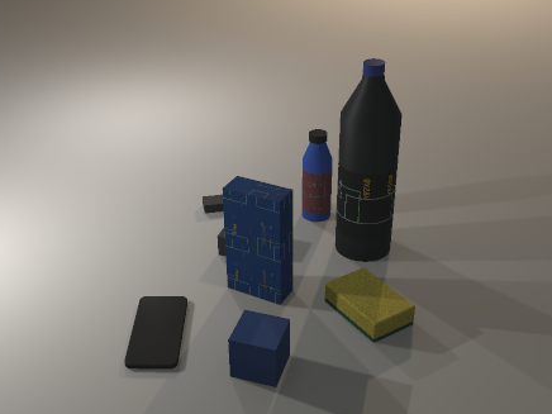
### between the phone at (157, 333) and the bottle at (317, 177) which is further from camera
(A) the bottle
(B) the phone
A

### between pixel (386, 223) and pixel (220, 70) which is further from camera
(A) pixel (386, 223)
(B) pixel (220, 70)
B

### between pixel (399, 179) and pixel (391, 307) which is further from camera
(A) pixel (399, 179)
(B) pixel (391, 307)
A

### Please verify whether the lens is less than 400 mm from the sponge at (370, 304).
(A) Yes
(B) No
B

### How far off is pixel (261, 341) from whoever took this picture?
(A) 1365 mm
(B) 893 mm
(C) 2086 mm
B

